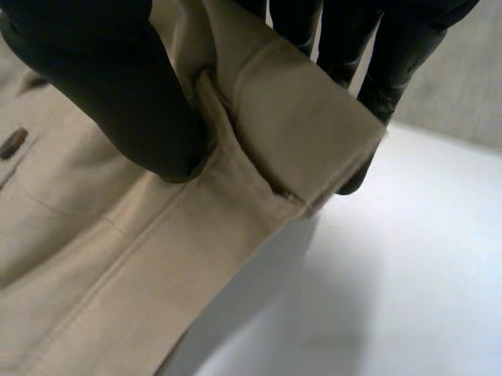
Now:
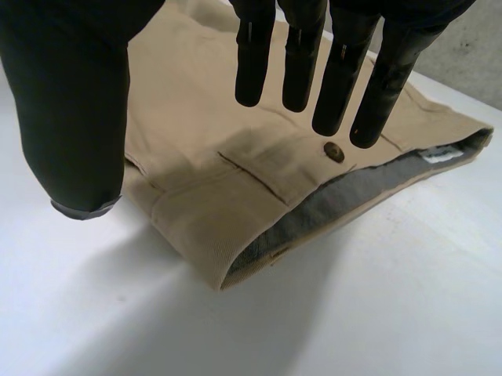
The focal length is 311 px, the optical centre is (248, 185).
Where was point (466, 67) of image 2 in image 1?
[434, 109]
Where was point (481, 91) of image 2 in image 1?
[458, 132]
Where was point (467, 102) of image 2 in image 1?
[444, 149]
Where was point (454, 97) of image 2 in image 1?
[429, 146]
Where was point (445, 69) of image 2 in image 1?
[413, 113]
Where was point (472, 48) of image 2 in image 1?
[436, 89]
